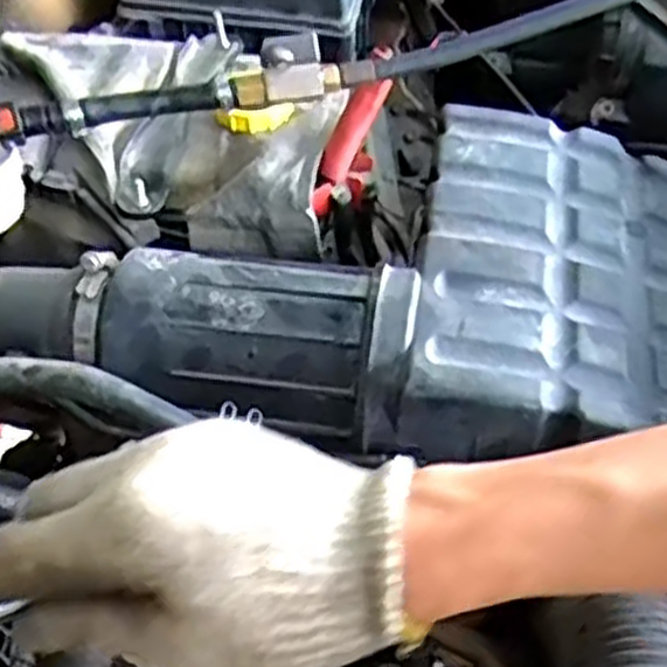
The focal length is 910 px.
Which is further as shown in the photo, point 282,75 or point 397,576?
point 282,75

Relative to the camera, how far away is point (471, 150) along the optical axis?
600 millimetres

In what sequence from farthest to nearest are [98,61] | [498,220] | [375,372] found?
1. [98,61]
2. [498,220]
3. [375,372]

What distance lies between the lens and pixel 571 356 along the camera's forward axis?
1.641ft

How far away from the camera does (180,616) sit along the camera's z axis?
27.9 cm

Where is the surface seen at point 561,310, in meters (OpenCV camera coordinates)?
(0.133, -0.013, 0.525)

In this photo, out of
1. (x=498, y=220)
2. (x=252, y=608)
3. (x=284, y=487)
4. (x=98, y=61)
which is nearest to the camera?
(x=252, y=608)

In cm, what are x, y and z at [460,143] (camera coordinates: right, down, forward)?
(8.4, -12.5, 60.8)

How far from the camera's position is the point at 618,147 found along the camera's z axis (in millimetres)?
622

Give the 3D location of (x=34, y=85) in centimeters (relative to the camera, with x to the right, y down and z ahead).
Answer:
(-19.4, -16.1, 62.9)

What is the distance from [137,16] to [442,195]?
0.33 metres

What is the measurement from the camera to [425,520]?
0.952 ft

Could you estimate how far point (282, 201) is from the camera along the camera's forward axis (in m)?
0.57

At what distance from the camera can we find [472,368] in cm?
48.3

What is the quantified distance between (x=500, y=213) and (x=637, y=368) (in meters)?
0.13

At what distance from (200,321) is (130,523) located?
0.24 meters

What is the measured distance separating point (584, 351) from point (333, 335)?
0.14m

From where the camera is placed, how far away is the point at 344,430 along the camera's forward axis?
512 millimetres

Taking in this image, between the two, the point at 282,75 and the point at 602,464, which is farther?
the point at 282,75

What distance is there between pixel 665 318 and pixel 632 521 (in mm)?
294

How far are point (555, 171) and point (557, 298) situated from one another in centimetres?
11.7

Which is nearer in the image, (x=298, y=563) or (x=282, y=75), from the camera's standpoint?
(x=298, y=563)

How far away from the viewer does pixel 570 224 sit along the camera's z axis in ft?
1.87
